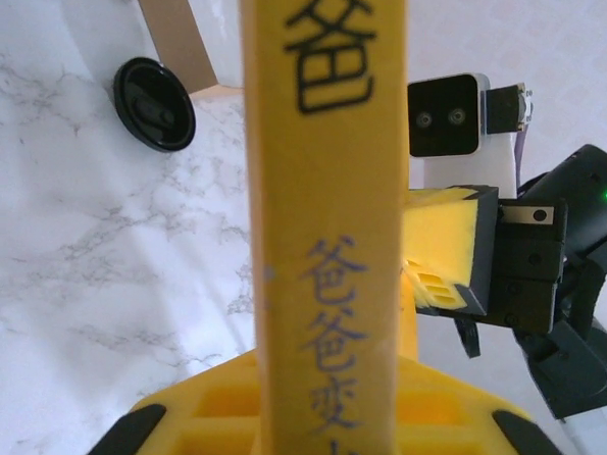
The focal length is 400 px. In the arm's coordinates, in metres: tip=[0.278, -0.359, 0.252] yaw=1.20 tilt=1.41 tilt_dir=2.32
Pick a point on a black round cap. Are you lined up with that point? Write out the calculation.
Black round cap: pixel (153, 101)
Going straight down, the gripper lands: left of the picture
Gap right in the picture: about 0.081 m
Gap up in the picture: about 0.296 m
Picture right, in the arm's axes = (cos(yaw), sin(yaw)) = (cos(1.20), sin(1.20)) = (0.362, 0.932)
Picture up, in the arm's axes = (-sin(yaw), cos(yaw)) = (-0.932, 0.362)
Move = gap right * picture right + gap up * picture up = 0.081 * (0.362, 0.932) + 0.296 * (-0.932, 0.362) = (-0.247, 0.183) m
Target = tip + move = (0.278, -0.359) + (-0.247, 0.183) = (0.031, -0.176) m
Length of the move = sqrt((-0.247)^2 + 0.183^2) = 0.307 m
Lined up (within 0.02 m)? 0.307 >= 0.02, so no
